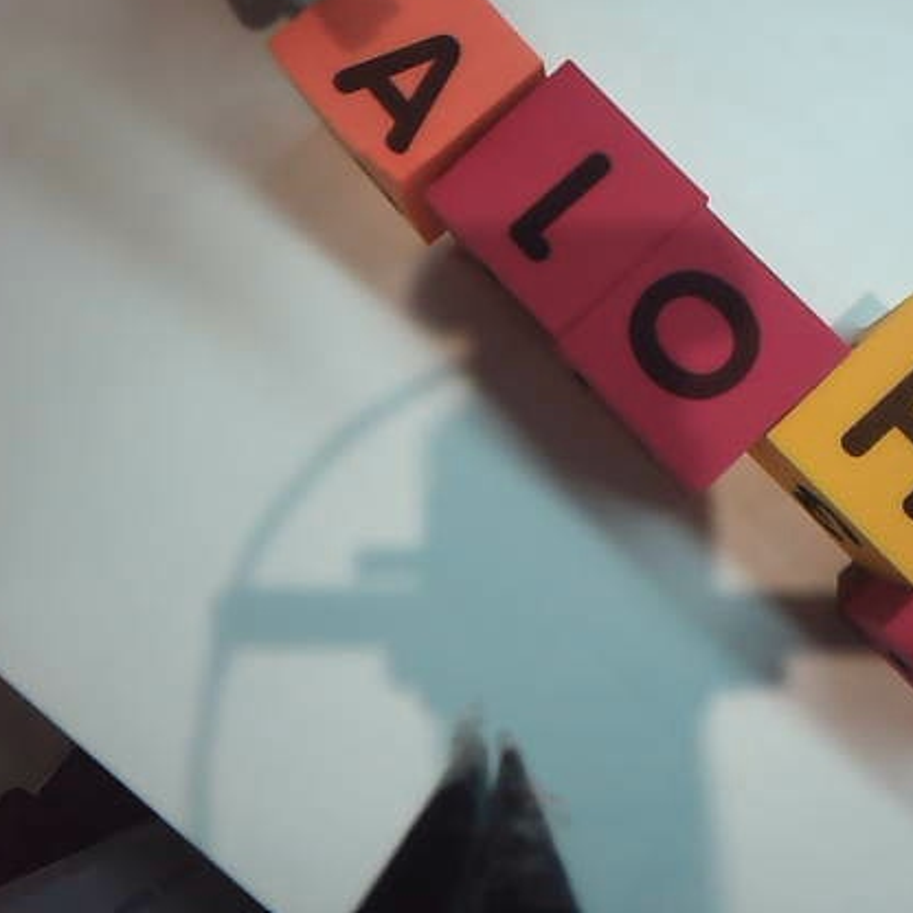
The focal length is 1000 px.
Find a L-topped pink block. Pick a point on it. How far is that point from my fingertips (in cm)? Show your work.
Where the fingertips would meet: pixel (489, 771), depth ~ 9.6 cm
L-topped pink block: pixel (562, 198), depth ~ 24.2 cm
Forward = object depth - fingertip depth = 24.2 - 9.6 = 14.6 cm
Right of the fingertips ~ 0.4 cm
Down from the fingertips ~ -8.2 cm
Total distance = sqrt(forward**2 + right**2 + down**2) = sqrt(14.6**2 + 0.4**2 + (-8.2)**2) = 16.7 cm
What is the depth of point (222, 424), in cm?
29.1
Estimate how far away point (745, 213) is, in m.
0.292
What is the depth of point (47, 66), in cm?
30.7
